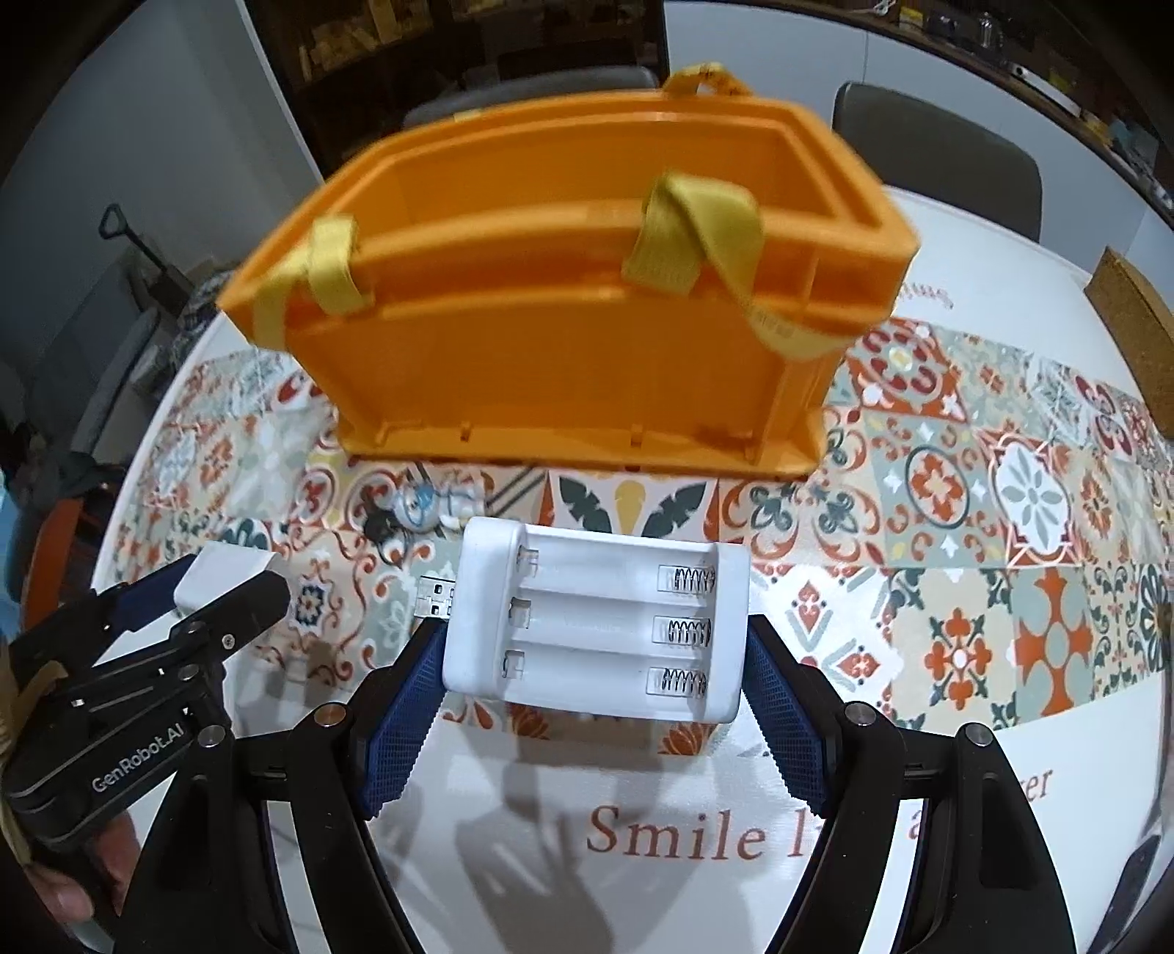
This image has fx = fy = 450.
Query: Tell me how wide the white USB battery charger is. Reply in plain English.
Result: About 46mm across.
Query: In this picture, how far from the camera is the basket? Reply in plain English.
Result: 176mm, roughly.
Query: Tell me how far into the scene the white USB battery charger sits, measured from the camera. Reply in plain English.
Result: Looks like 110mm.
